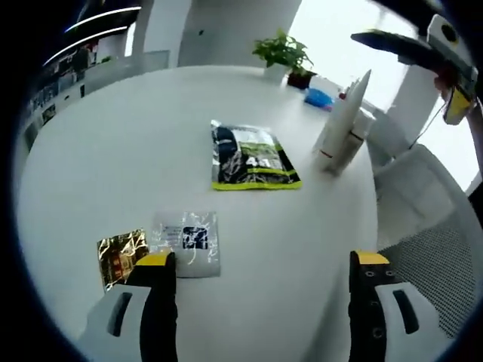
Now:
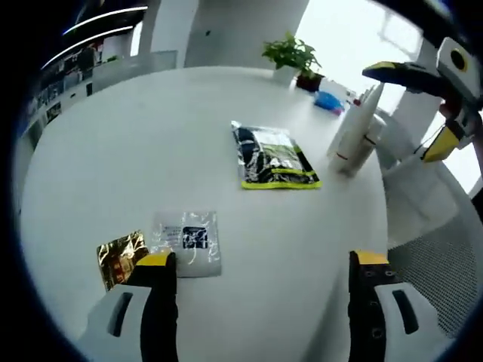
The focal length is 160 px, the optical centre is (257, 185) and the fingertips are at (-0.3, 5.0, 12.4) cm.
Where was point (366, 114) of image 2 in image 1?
[351, 107]
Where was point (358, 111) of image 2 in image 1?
[343, 105]
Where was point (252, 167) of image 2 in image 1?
[228, 167]
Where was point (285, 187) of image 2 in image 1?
[262, 187]
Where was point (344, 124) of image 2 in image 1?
[329, 120]
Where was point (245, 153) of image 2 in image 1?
[222, 153]
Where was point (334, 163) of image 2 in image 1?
[318, 161]
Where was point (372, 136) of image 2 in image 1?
[358, 132]
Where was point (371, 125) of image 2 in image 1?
[357, 119]
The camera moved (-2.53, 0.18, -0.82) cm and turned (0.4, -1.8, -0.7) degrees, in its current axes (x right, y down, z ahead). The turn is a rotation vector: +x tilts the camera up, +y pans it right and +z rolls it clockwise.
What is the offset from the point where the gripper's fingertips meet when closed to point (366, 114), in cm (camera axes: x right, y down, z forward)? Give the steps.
In image 1: (351, 107)
Lens distortion: too large to triangulate
Estimated depth ~ 17.7 cm
Right of the camera ~ 15.9 cm
Down from the camera ~ -10.4 cm
From the fingertips = (right, down, depth) - fingertips = (15.9, -10.4, 17.7) - (-0.3, 5.0, 12.4) = (16.2, -15.4, 5.3) cm
Would closing now pinch that exact spot? no
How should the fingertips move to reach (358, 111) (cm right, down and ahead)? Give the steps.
In image 1: (343, 105)
Lens distortion: too large to triangulate
Estimated depth ~ 19.4 cm
Right of the camera ~ 15.7 cm
Down from the camera ~ -11.4 cm
From the fingertips = (right, down, depth) - fingertips = (15.7, -11.4, 19.4) - (-0.3, 5.0, 12.4) = (16.0, -16.4, 7.0) cm
Would closing now pinch that exact spot? no
